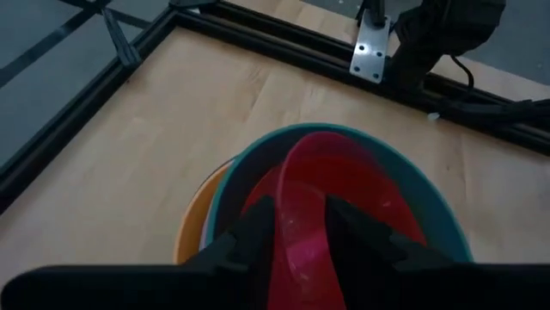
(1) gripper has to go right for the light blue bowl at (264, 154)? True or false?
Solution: false
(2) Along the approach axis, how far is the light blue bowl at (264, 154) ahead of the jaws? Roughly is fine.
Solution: approx. 0.07 m
